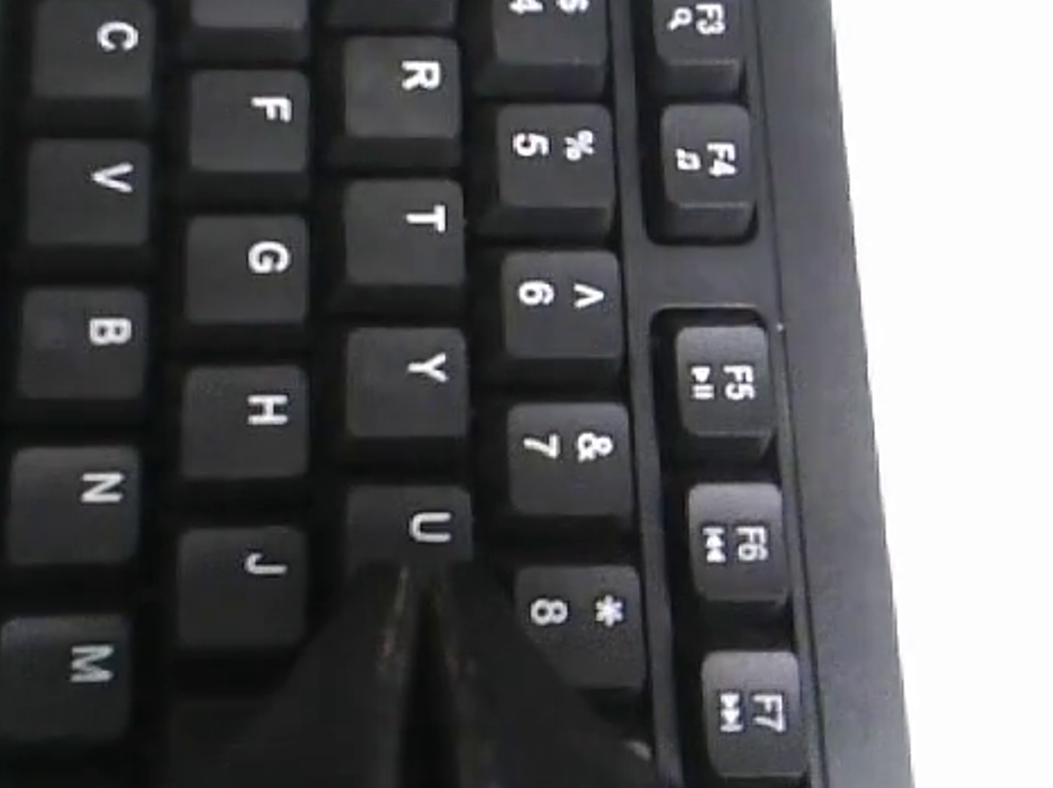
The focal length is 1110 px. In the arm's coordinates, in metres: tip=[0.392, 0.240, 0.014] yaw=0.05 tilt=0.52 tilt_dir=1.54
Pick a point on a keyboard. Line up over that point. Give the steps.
Keyboard: at (190, 256)
Going straight down, the gripper lands at: (418, 696)
Error right in the picture: about -0.028 m
Error up in the picture: about 0.051 m
Picture right, in the arm's axes = (cos(yaw), sin(yaw)) = (cos(0.05), sin(0.05)) = (0.999, 0.050)
Picture up, in the arm's axes = (-sin(yaw), cos(yaw)) = (-0.050, 0.999)
Move = error right * picture right + error up * picture up = -0.028 * (0.999, 0.050) + 0.051 * (-0.050, 0.999) = (-0.031, 0.050) m
New position = tip + move = (0.392, 0.240) + (-0.031, 0.050) = (0.361, 0.290) m
Length of the move = sqrt((-0.031)^2 + 0.050^2) = 0.059 m
Lined up to begin with (within 0.02 m)? 0.059 >= 0.02, so no
